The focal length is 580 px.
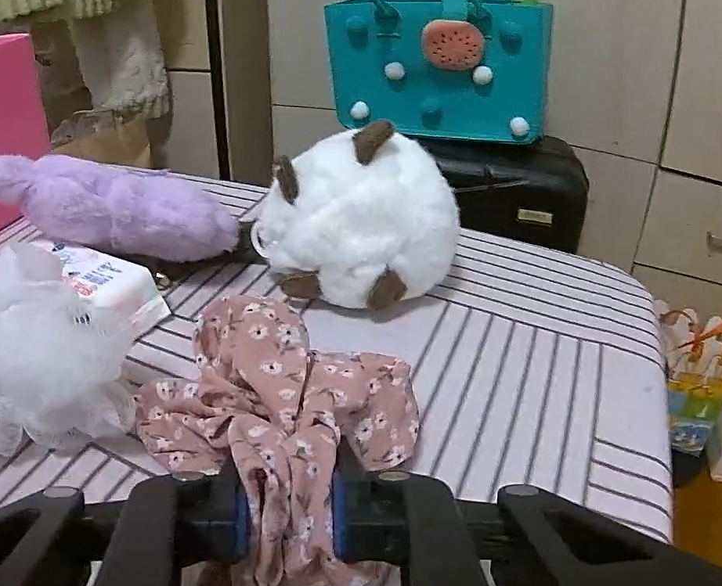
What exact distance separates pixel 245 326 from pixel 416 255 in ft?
0.287

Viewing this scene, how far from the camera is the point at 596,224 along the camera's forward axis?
3.191ft

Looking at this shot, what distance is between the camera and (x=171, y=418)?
15.3cm

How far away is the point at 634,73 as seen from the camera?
2.684ft

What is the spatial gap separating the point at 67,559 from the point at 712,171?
104.2 centimetres

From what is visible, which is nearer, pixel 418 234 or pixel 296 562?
pixel 296 562

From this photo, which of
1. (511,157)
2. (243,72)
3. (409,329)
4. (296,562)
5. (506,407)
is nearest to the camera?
(296,562)

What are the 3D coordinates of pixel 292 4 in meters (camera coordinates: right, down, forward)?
(-0.105, -0.500, 0.917)

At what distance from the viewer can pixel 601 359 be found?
0.750ft

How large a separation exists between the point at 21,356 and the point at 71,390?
0.019 m

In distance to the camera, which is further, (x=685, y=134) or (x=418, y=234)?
(x=685, y=134)

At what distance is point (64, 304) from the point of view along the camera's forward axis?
6.15 inches

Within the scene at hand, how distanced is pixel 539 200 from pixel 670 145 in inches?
12.62

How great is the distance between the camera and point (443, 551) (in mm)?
72

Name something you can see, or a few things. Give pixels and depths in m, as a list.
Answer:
- crumpled pink floral fabric scrunchie [291, 406]: 0.140 m
- striped table [534, 359]: 0.227 m

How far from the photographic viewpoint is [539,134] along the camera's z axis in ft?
2.550

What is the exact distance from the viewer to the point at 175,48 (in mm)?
1149

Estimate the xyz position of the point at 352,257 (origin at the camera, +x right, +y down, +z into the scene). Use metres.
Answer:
(-0.003, -0.014, 0.221)
